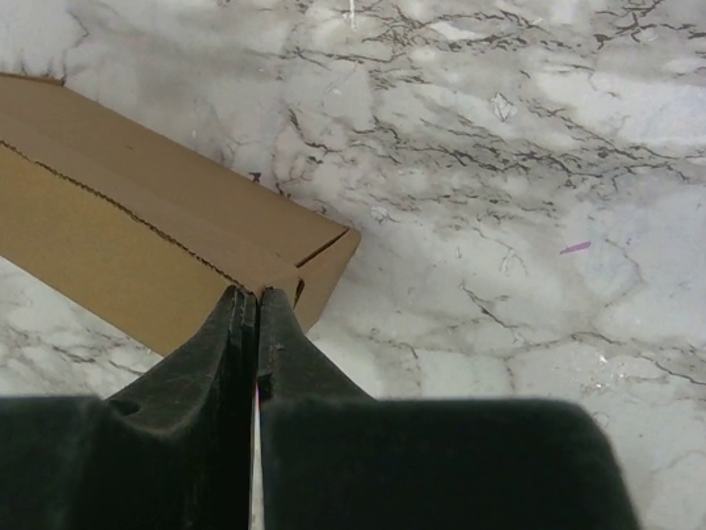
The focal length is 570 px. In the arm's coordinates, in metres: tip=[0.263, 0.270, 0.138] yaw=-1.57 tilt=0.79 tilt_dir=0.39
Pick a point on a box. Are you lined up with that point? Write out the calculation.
Box: at (205, 230)
Where the gripper would land if it went straight down: (328, 255)
Error right in the picture ≈ -0.027 m
Error up in the picture ≈ 0.014 m
Picture right, in the arm's axes = (cos(yaw), sin(yaw)) = (cos(-1.57), sin(-1.57)) = (0.001, -1.000)
Picture up, in the arm's axes = (-sin(yaw), cos(yaw)) = (1.000, 0.001)
Move = error right · picture right + error up · picture up = -0.027 · (0.001, -1.000) + 0.014 · (1.000, 0.001) = (0.014, 0.027) m
Target = tip + move = (0.263, 0.270) + (0.014, 0.027) = (0.277, 0.297) m
Length of the move = √(0.014² + 0.027²) = 0.030 m
Lined up (within 0.02 m)? 0.030 ≥ 0.02, so no
